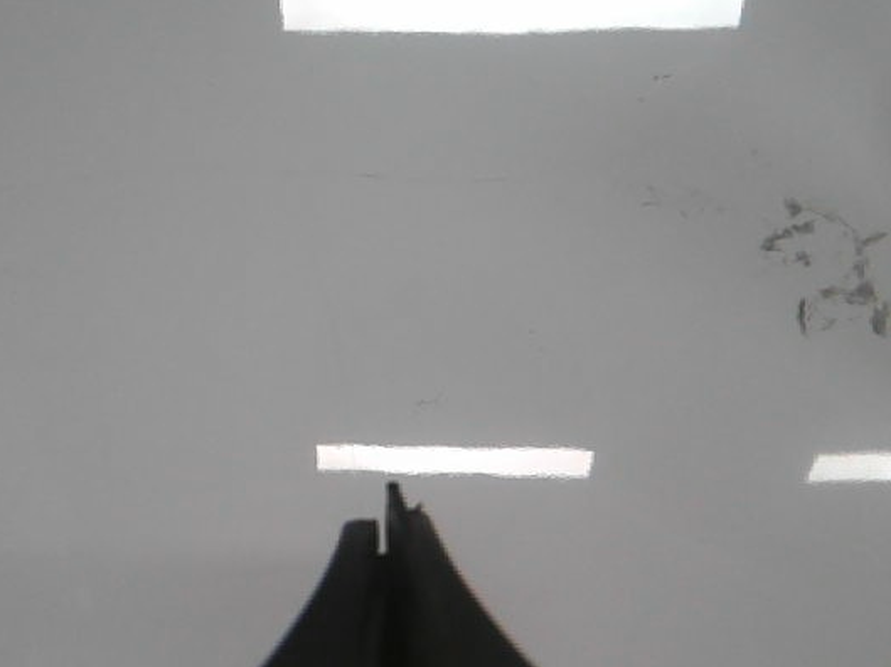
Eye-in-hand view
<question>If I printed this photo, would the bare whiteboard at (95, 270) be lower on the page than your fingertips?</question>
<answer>no</answer>
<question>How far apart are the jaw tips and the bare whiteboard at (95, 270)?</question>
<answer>~273 millimetres</answer>
